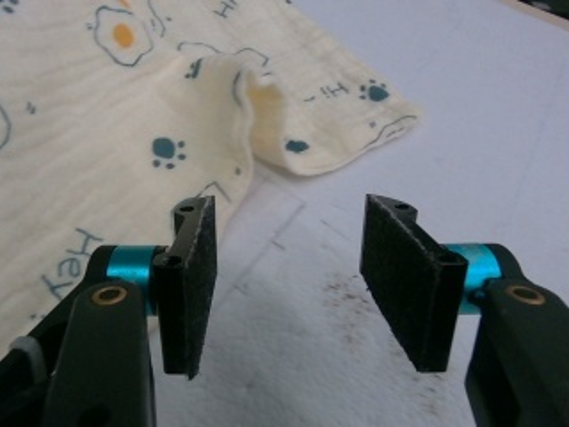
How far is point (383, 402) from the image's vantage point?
0.409 ft

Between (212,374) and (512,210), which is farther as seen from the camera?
(512,210)

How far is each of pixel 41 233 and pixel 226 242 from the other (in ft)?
0.223

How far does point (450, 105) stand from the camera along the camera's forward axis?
221 millimetres

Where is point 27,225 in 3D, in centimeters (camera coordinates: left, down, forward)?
(9.5, 0.4, 13.4)

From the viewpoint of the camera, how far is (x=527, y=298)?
0.071 meters

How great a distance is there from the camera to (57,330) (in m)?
0.062

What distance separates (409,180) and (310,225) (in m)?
0.056

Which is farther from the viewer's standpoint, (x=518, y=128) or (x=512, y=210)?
(x=518, y=128)

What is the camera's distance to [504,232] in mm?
175

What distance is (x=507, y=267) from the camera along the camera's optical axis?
0.262 feet

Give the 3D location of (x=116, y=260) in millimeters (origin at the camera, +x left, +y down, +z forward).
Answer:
(33, 9, 74)

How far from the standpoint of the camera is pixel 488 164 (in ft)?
0.651

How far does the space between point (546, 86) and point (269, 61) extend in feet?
0.563

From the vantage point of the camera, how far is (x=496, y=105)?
0.229 m

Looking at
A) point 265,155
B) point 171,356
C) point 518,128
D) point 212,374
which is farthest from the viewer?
point 518,128

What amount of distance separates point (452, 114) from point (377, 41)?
0.231ft

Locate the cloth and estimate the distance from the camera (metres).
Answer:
(52, 152), 0.150 metres
